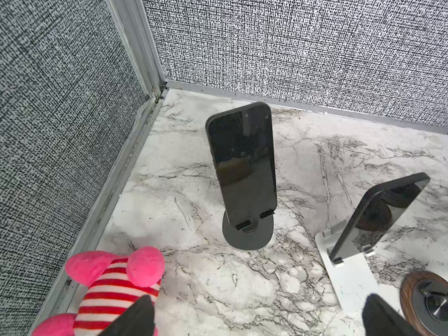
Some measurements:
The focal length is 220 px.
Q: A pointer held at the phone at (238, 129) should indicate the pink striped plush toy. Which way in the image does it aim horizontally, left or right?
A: left
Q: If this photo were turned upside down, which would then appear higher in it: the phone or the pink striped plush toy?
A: the pink striped plush toy
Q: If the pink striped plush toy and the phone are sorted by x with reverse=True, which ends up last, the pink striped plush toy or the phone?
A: the pink striped plush toy
